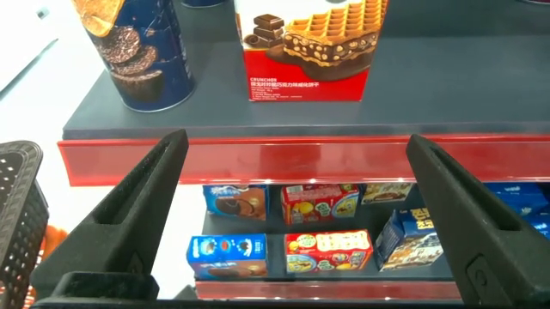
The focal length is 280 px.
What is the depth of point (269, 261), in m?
0.548
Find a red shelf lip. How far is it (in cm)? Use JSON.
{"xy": [503, 157], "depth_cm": 20.9}
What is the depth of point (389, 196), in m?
0.598
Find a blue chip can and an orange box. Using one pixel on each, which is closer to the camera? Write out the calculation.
Blue chip can: at (132, 26), depth ≈ 18.2 cm
Orange box: at (325, 250), depth ≈ 49.5 cm
Comparison: 18.2 < 49.5
Closer to the camera: blue chip can
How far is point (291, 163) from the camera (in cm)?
21.6
